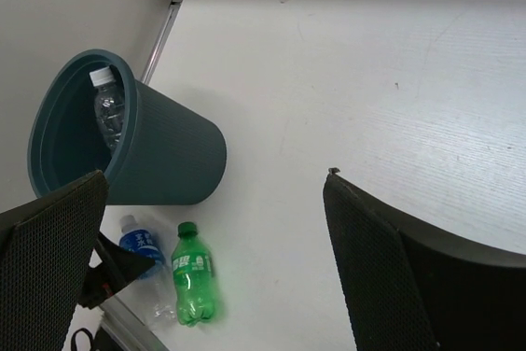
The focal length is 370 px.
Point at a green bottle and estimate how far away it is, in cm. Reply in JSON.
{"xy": [195, 283], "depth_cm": 57.2}
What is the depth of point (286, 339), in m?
0.51
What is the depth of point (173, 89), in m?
0.76
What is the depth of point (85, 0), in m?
0.74
